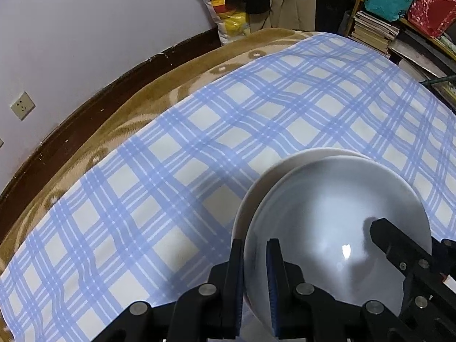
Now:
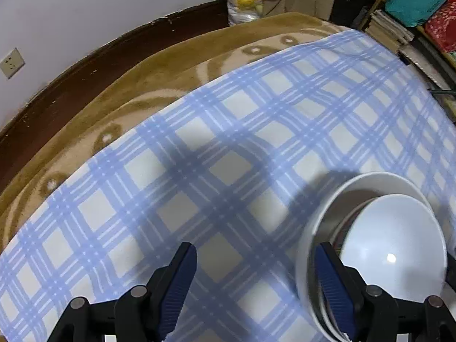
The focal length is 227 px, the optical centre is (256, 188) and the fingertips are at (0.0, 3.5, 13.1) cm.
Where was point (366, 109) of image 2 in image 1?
[329, 100]
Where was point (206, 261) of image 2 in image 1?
[166, 253]
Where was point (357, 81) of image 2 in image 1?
[322, 77]
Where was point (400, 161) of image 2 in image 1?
[373, 145]
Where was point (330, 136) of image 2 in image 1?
[287, 131]
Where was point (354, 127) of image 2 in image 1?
[315, 119]
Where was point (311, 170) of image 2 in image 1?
[266, 164]
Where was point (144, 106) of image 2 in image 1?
[125, 130]
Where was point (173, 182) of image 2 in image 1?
[144, 189]
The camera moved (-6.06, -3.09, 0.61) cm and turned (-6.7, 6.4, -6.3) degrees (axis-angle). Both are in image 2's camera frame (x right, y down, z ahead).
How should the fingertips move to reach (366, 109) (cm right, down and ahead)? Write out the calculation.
Same point in image 1: (329, 100)
Lens distortion: too large to triangulate
Depth: about 24.7 cm
Right of the camera: about 13.8 cm
Down from the camera: about -10.0 cm
Offset = (right, down, depth) - fingertips = (13.8, -10.0, 24.7) - (0.0, 3.5, 13.1) = (13.8, -13.5, 11.6) cm
Would the fingertips close on that exact spot? no
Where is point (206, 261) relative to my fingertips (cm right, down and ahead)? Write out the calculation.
Same point in image 1: (166, 253)
Lens distortion: too large to triangulate
Depth: about 16.2 cm
Right of the camera: about -3.8 cm
Down from the camera: about 5.5 cm
Offset = (right, down, depth) - fingertips = (-3.8, 5.5, 16.2) - (0.0, 3.5, 13.1) = (-3.8, 2.0, 3.1) cm
Would the fingertips close on that exact spot? no
